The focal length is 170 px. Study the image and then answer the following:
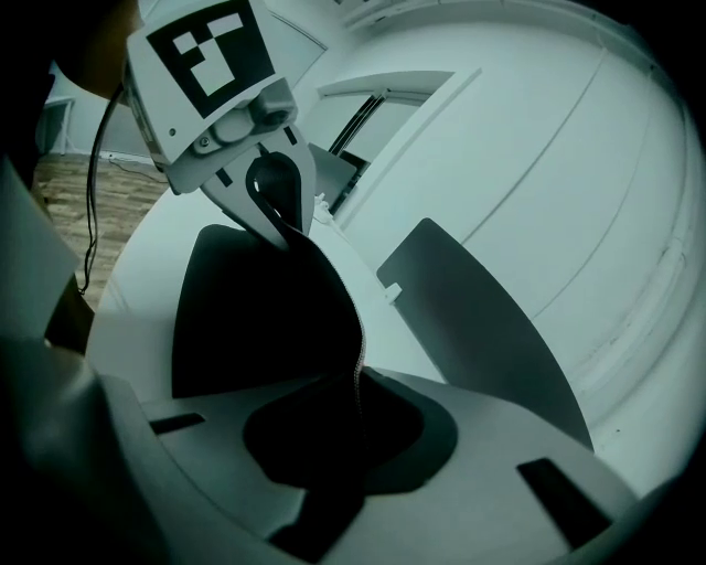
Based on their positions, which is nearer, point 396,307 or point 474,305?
point 474,305

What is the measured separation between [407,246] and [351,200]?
0.46m

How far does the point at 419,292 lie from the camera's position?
1.429 ft

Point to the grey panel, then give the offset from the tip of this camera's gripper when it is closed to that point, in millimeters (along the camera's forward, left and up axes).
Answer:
(487, 330), offset (208, -309, -56)

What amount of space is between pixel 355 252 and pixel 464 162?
0.53 meters

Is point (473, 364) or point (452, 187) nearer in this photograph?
point (473, 364)

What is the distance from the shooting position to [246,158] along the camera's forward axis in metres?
0.08

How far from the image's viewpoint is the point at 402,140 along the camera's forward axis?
1.959 ft

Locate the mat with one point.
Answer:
(266, 320)

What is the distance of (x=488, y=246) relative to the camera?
0.42 meters

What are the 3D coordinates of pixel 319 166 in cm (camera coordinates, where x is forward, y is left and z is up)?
(87.7, 21.7, 71.0)

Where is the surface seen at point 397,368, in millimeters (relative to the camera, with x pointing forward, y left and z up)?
(321, -89, -179)

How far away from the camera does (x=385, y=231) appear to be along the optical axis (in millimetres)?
659

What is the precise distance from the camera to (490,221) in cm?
41.4

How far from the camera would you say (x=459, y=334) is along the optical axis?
358 mm

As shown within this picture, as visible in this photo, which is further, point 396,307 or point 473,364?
point 396,307

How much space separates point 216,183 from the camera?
0.254ft

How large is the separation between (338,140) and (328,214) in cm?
108.3

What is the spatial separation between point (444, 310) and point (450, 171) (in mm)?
500
